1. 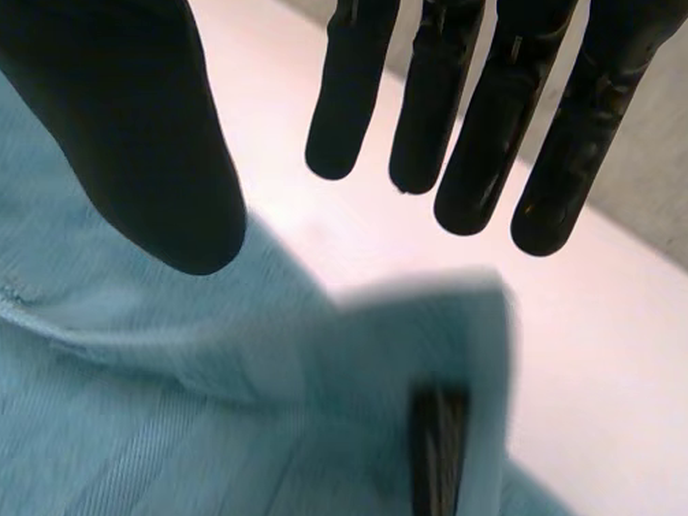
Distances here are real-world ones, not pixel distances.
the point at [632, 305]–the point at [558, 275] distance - 7 cm
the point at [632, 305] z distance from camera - 47 cm
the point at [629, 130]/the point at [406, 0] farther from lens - the point at [406, 0]
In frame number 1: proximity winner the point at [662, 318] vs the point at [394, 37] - the point at [662, 318]
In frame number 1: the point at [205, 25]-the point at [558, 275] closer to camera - the point at [558, 275]
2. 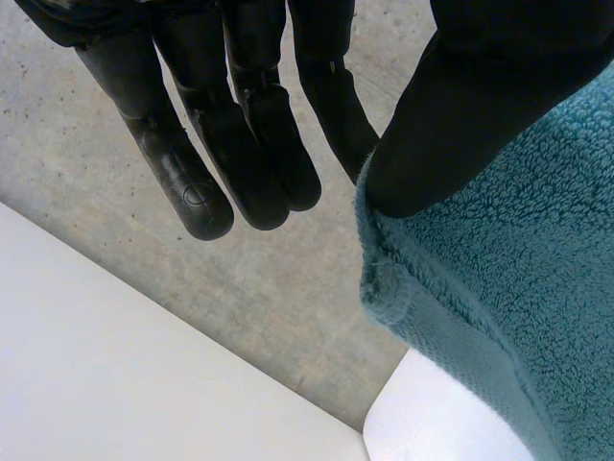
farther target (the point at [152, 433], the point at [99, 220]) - the point at [99, 220]
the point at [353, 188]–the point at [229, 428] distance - 44 cm
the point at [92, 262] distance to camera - 67 cm
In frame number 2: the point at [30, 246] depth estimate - 60 cm
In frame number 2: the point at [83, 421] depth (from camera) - 36 cm
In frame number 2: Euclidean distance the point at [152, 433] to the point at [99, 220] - 42 cm
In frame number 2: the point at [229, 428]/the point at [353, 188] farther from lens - the point at [353, 188]
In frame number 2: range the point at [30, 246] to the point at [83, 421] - 37 cm
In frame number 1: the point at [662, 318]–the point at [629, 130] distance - 19 cm
